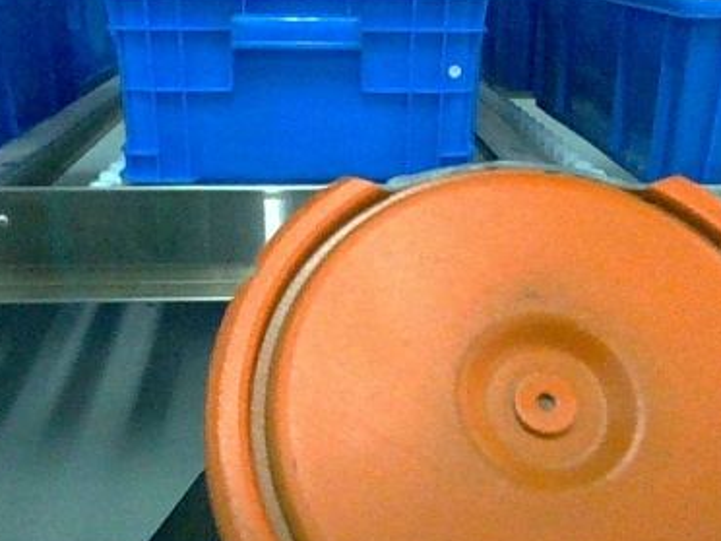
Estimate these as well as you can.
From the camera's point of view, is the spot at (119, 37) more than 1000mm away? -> No
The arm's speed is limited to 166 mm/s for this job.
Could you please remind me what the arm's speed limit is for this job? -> The arm's speed limit is 166 mm/s.
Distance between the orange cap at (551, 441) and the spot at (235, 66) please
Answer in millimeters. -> Around 596mm
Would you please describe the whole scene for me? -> A large, round orange part with a recessed centre and a small hole fills much of the lower right. Behind it is a metal rail, with blue plastic crates beyond it. The area at the lower left is dark grey with lighter streaks.
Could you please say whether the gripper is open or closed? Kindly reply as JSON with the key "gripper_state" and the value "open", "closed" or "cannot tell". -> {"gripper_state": "cannot tell"}
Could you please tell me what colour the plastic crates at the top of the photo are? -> Bright blue
